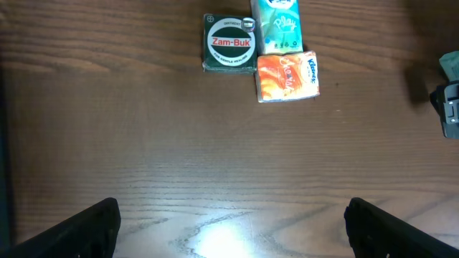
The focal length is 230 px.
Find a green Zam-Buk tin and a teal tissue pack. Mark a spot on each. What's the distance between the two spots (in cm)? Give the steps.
Green Zam-Buk tin: pixel (230, 46), depth ~ 27.0 cm
Teal tissue pack: pixel (276, 13), depth ~ 26.8 cm
Difference in the image plane ~ 6.6 cm
Depth difference = 27.0 - 26.8 = 0.2 cm
Total distance = sqrt(difference in the image plane**2 + depth difference**2) = sqrt(6.6**2 + 0.2**2) = 6.6 cm
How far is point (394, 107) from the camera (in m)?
0.325
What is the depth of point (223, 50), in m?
0.269
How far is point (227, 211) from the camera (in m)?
0.299
